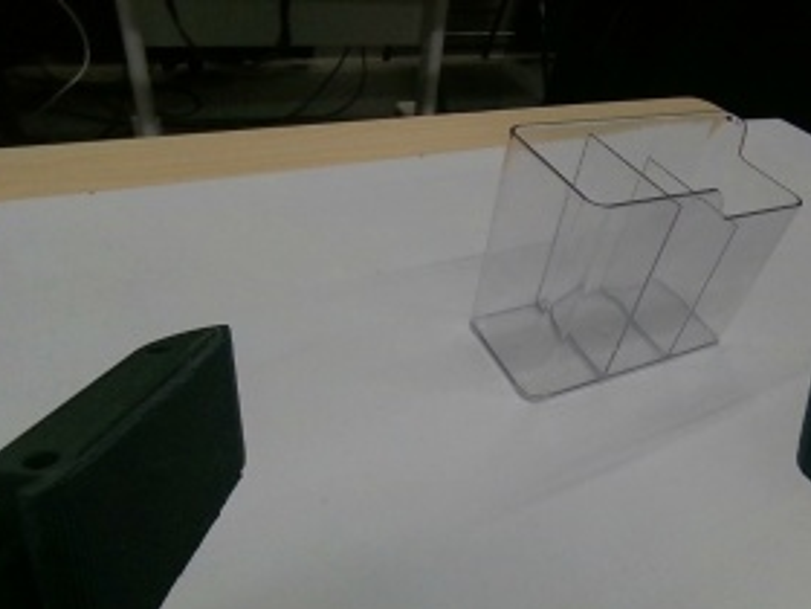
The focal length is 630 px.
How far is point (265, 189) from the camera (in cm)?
36.8
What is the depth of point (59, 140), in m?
1.50
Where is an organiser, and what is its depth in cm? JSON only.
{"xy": [627, 262], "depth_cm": 23.9}
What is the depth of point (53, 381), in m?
0.24
